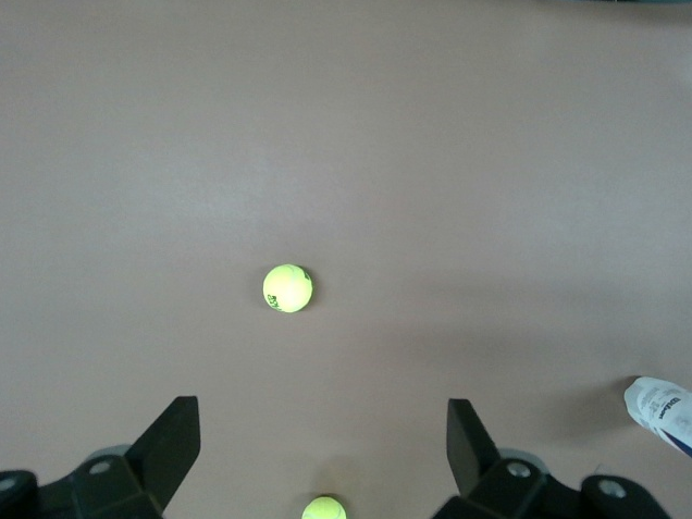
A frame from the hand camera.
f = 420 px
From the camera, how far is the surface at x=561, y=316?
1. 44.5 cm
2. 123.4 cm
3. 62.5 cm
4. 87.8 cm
3
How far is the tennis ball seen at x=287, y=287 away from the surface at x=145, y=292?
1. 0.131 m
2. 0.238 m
2
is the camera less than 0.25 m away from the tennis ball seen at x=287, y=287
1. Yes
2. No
2
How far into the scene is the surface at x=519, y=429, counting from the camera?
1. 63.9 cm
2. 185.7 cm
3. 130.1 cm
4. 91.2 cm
1
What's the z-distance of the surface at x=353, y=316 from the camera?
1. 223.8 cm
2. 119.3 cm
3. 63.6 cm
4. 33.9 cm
3
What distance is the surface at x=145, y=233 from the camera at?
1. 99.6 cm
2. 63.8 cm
2
